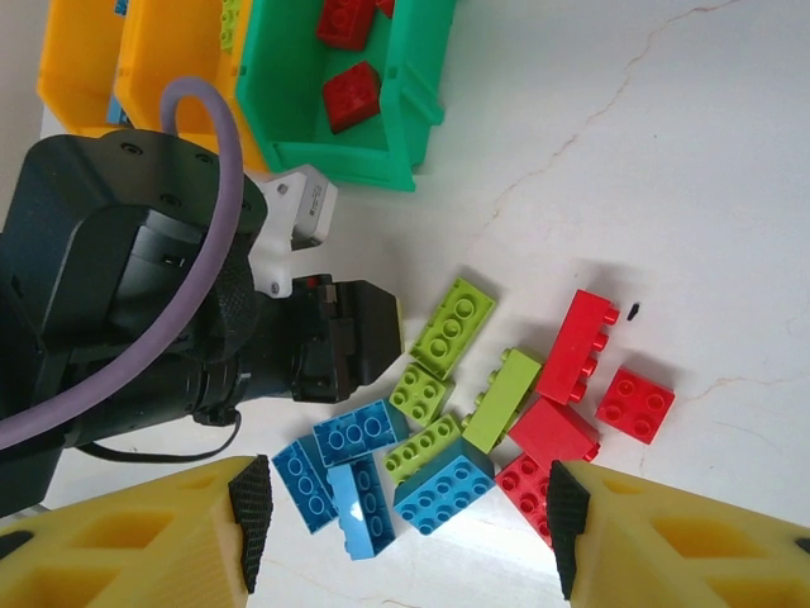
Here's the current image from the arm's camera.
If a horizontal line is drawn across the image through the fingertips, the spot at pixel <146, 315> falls above it.
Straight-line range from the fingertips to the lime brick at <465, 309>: 24.1 centimeters.
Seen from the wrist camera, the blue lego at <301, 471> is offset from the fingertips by 7.8 centimeters left.
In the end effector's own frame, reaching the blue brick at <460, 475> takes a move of 3.3 centimeters right, 16.0 centimeters down and 15.8 centimeters forward.
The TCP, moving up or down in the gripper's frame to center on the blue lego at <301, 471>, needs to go 20.3 centimeters down.
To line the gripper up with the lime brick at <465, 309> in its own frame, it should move 3.8 centimeters right and 7.9 centimeters down.
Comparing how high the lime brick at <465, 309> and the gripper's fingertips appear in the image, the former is higher.
